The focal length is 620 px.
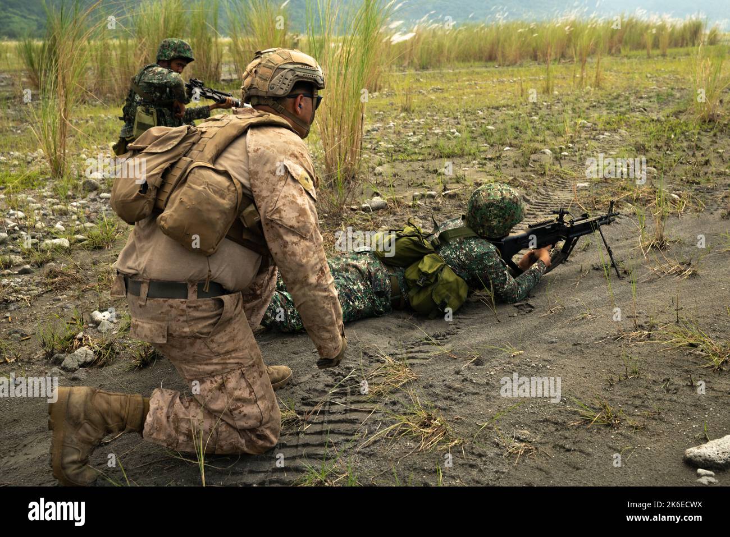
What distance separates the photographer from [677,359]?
2633mm

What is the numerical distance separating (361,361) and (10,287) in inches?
94.8

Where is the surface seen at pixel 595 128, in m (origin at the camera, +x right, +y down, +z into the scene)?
(2.53, -1.54, 6.84)

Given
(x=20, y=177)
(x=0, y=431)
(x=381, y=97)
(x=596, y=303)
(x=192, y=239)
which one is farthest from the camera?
(x=381, y=97)

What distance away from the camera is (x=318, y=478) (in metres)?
2.15

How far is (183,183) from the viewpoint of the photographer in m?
2.09

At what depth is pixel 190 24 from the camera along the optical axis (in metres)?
9.20

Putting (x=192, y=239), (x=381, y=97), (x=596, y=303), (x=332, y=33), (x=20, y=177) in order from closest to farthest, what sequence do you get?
(x=192, y=239)
(x=596, y=303)
(x=332, y=33)
(x=20, y=177)
(x=381, y=97)

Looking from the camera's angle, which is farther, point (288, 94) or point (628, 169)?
point (628, 169)

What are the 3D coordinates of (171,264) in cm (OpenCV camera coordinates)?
(-67, -1, 216)

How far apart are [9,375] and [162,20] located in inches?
246

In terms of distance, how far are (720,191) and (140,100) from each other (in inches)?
173

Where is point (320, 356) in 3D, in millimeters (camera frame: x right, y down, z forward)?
(-159, 318, 2244)

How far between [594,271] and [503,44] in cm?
1119

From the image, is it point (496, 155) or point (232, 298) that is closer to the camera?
point (232, 298)

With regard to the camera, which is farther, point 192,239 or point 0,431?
point 0,431

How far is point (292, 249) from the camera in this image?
2.08m

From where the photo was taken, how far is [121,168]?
2.18 meters

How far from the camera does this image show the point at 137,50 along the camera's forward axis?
26.0ft

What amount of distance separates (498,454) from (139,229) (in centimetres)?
152

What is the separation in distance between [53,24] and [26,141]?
1781 millimetres

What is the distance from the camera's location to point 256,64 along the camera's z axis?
2379mm

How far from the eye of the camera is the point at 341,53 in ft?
15.1
